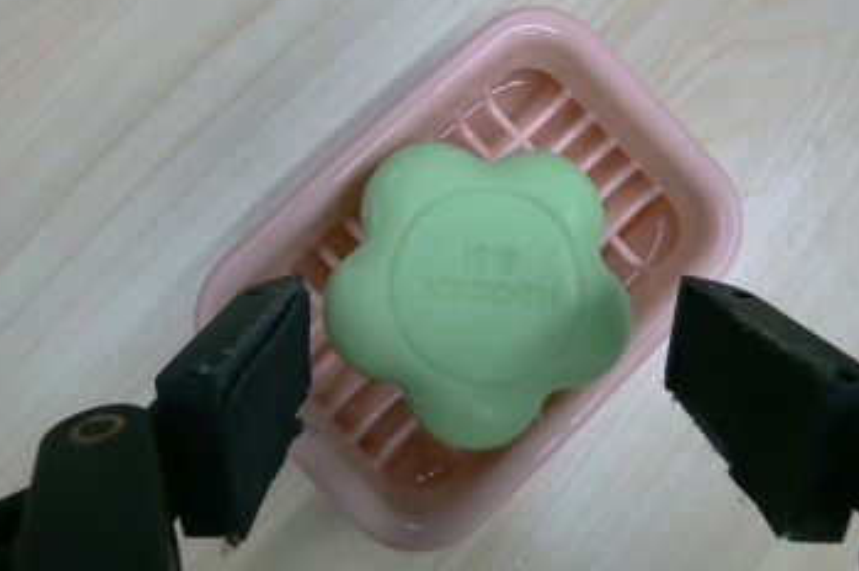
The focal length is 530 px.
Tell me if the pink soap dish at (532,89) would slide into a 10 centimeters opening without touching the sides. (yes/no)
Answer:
Yes.
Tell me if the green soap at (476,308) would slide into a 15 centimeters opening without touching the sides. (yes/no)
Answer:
Yes.
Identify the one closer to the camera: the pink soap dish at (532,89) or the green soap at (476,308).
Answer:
The green soap.
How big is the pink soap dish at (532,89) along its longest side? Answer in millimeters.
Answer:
Approx. 121 millimeters.
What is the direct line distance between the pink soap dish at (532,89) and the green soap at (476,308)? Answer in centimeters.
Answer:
Approx. 7.8 centimeters.
